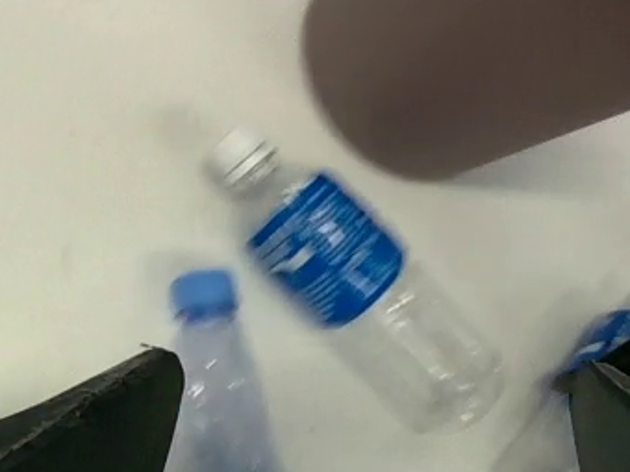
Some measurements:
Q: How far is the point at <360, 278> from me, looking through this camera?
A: The depth is 38.7 cm.
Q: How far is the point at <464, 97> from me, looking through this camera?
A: The depth is 37.5 cm.
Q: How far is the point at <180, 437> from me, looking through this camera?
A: The depth is 38.3 cm.
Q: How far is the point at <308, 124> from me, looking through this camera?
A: The depth is 46.4 cm.
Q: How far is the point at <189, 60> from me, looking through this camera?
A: The depth is 43.7 cm.
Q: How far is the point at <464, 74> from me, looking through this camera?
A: The depth is 36.3 cm.
